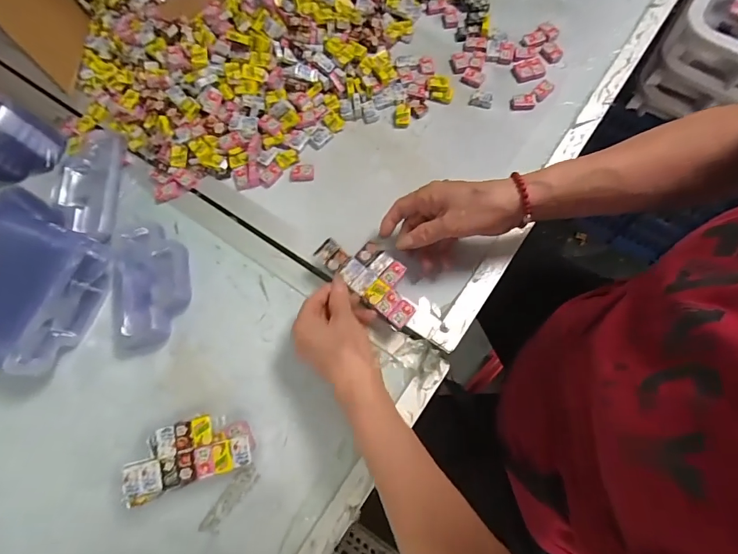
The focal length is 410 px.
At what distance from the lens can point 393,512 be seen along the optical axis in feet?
0.939

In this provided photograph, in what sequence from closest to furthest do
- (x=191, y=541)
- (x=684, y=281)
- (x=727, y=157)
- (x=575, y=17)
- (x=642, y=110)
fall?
(x=684, y=281) < (x=727, y=157) < (x=191, y=541) < (x=575, y=17) < (x=642, y=110)

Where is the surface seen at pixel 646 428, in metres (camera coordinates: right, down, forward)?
(0.153, 0.084, 0.224)

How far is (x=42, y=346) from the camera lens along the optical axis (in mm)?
403

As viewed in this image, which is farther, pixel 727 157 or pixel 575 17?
pixel 575 17

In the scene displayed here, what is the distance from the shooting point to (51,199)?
545mm

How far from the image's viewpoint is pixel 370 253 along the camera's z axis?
0.415m

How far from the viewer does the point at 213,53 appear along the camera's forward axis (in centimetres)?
49.4

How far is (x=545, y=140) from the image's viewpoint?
1.594 feet

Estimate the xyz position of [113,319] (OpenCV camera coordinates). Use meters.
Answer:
(-0.278, 0.047, 0.443)

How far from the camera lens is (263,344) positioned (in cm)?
42.4

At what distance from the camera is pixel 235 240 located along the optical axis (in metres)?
0.468

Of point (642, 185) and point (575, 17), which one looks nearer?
point (642, 185)

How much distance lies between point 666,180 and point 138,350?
0.524 meters

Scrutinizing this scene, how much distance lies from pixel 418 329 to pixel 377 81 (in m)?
0.327

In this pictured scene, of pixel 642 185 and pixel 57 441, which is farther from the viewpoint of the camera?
pixel 57 441

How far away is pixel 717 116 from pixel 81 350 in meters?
0.633

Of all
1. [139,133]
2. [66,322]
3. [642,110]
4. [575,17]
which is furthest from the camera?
[642,110]

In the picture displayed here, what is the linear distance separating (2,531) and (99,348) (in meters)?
0.181

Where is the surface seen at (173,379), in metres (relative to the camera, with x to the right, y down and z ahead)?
(-0.201, 0.105, 0.419)

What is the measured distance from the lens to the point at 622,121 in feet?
2.656

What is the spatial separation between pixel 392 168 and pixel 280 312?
21.6cm

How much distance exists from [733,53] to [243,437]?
0.858 m
